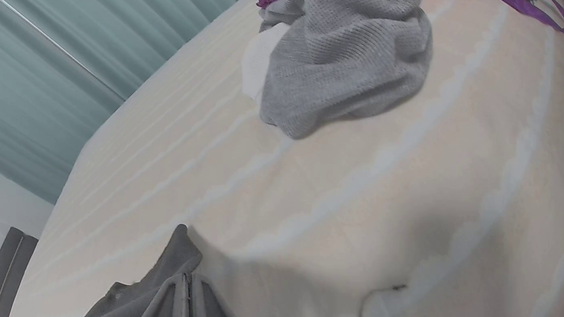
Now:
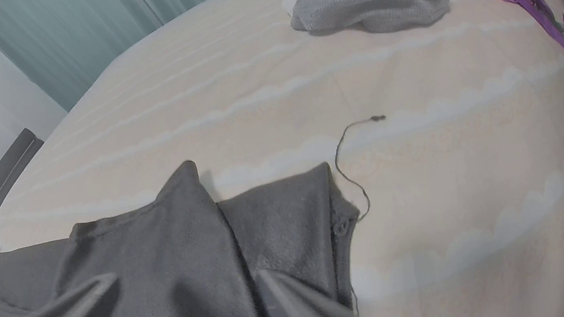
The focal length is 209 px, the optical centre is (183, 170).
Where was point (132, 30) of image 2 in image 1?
[96, 112]
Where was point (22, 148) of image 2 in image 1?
[13, 248]
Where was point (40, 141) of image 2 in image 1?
[31, 239]
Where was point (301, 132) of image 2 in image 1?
[314, 311]
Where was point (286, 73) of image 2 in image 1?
[278, 210]
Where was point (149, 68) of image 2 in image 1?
[121, 172]
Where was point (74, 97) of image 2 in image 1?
[55, 188]
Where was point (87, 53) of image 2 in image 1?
[57, 142]
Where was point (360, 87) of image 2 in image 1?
[371, 232]
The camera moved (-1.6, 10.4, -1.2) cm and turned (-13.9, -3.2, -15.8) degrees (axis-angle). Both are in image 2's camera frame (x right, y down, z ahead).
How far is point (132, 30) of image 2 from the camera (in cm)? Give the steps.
Match in image 1: (96, 112)
Lens distortion: too large to triangulate
Estimated depth ~ 129.4 cm
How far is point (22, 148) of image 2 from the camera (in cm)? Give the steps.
Match in image 1: (13, 248)
Lens distortion: too large to triangulate
Estimated depth ~ 181.8 cm
